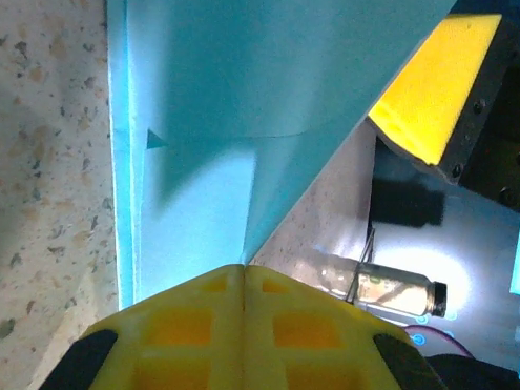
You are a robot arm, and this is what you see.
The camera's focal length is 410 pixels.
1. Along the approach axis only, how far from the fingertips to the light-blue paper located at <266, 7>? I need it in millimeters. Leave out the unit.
44
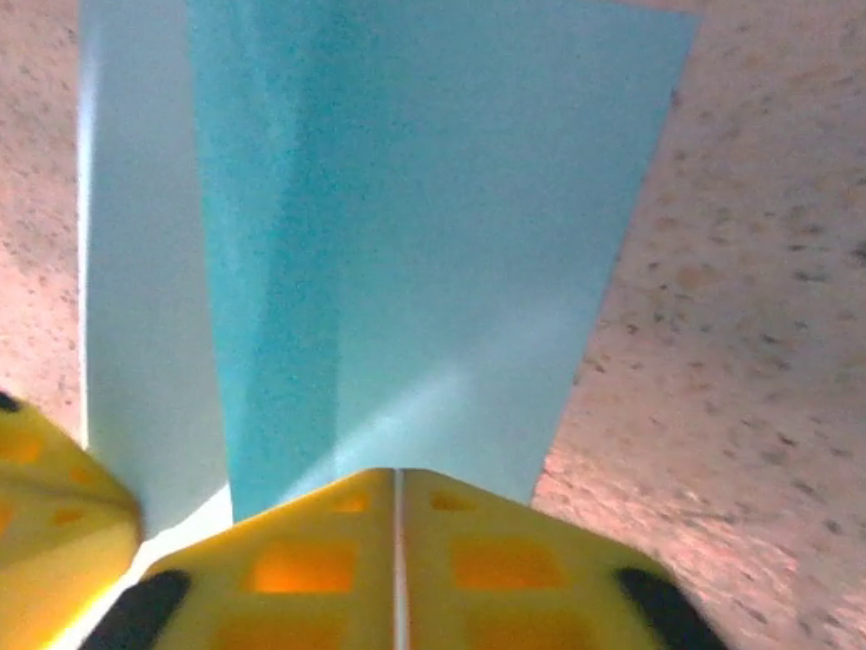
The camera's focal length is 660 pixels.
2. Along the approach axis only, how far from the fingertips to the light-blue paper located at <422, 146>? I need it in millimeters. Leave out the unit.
70
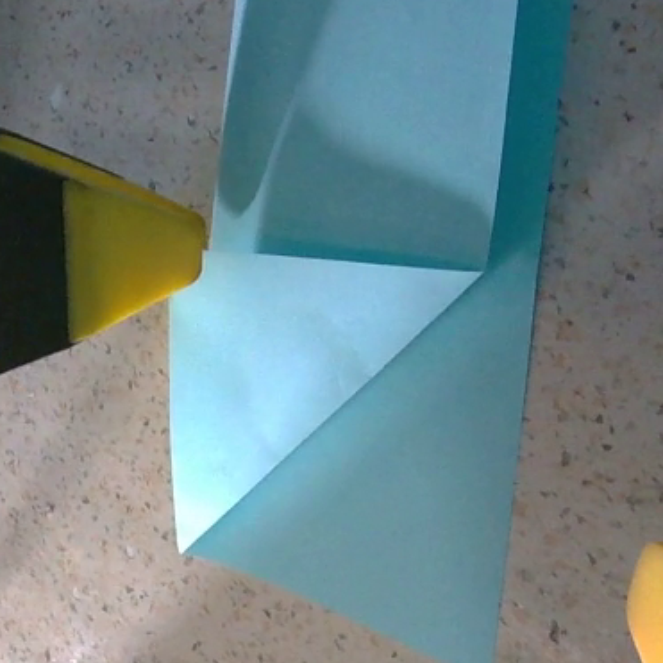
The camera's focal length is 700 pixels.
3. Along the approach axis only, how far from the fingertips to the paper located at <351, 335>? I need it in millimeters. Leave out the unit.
94
